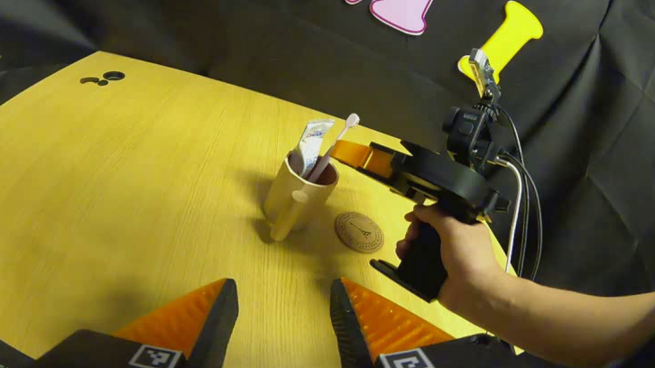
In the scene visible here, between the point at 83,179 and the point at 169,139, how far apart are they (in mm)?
167

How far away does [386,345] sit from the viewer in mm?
92

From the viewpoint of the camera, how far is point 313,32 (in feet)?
1.791

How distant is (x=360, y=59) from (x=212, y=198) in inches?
19.33

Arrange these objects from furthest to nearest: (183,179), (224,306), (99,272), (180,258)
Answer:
(183,179) > (180,258) > (99,272) > (224,306)

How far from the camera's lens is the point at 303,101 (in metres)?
0.707

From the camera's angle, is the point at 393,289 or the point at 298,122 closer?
the point at 393,289

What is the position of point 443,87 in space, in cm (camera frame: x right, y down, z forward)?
(31.8, -28.3, 68.9)

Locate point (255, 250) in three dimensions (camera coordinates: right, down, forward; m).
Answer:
(-0.087, 0.095, 0.343)

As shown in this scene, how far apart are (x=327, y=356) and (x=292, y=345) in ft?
0.135

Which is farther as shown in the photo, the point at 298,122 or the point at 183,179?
the point at 298,122

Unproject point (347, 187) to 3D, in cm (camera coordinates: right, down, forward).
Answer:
(3.8, 0.7, 53.4)

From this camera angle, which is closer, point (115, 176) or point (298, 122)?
point (115, 176)

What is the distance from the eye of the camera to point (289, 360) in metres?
0.247

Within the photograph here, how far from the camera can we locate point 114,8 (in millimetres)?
398

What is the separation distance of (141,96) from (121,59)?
0.226 meters

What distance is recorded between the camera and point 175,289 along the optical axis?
24.9 cm

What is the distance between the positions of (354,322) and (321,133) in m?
0.287

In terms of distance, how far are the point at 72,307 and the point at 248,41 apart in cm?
63.5

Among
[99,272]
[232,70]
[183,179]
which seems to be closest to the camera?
[99,272]

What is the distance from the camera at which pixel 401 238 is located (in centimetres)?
48.1

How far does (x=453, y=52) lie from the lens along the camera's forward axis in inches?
23.85

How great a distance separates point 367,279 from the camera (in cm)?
38.3
